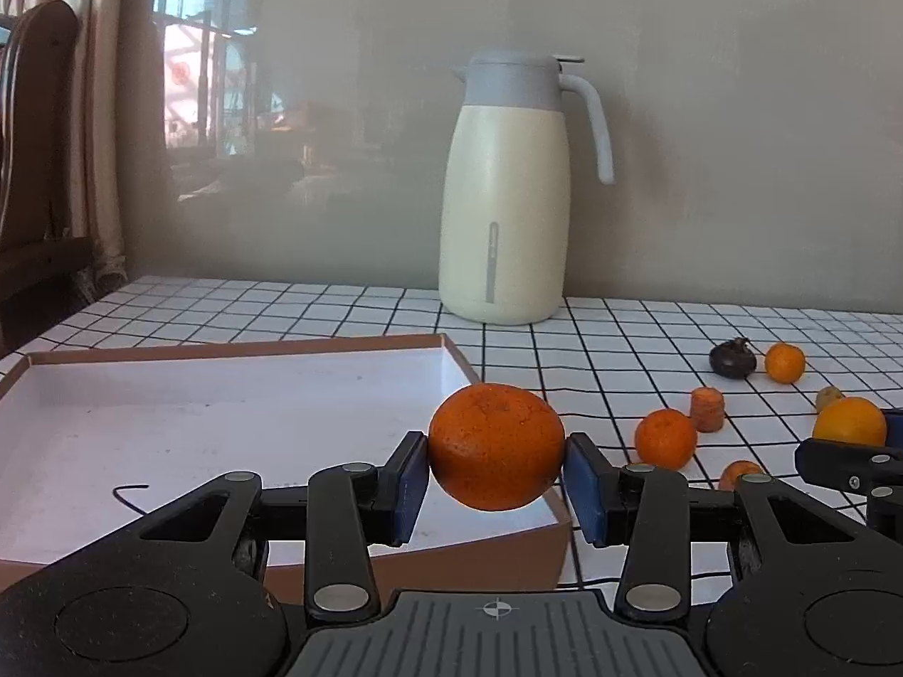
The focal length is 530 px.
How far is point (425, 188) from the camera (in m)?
0.641
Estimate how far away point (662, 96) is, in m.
0.602
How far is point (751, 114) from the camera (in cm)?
60.5
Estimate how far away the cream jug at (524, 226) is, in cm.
53.0
